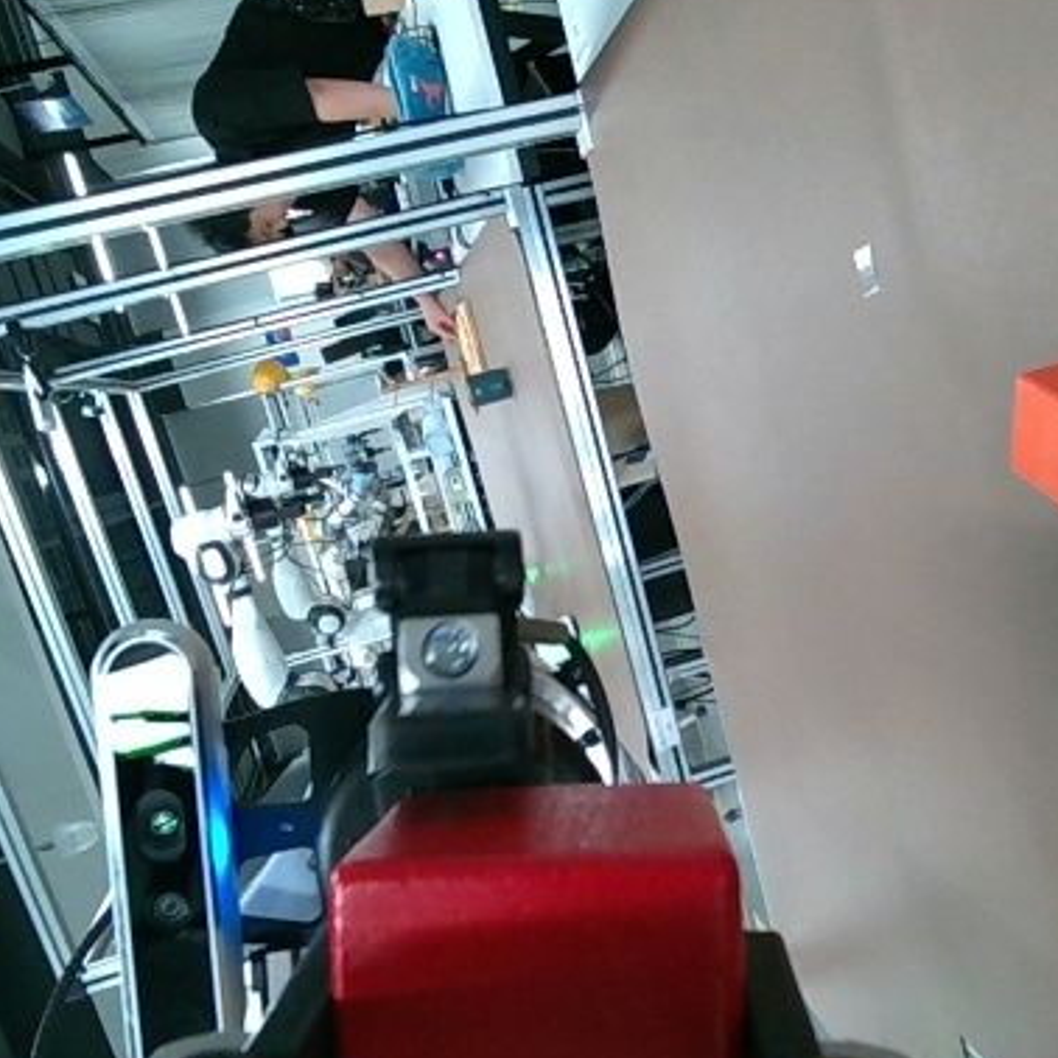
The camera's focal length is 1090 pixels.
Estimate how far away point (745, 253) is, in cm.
88.4
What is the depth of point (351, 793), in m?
0.257
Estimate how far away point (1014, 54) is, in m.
0.494
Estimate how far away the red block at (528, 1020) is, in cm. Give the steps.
Real span ≈ 4.7 cm
Opposite edges: (340, 1020), (740, 1020)
Span in pixels = 740 - 340 = 400 px
Distance = focal length × real span / span in pixels = 1090 × 4.7 / 400 = 12.8 cm
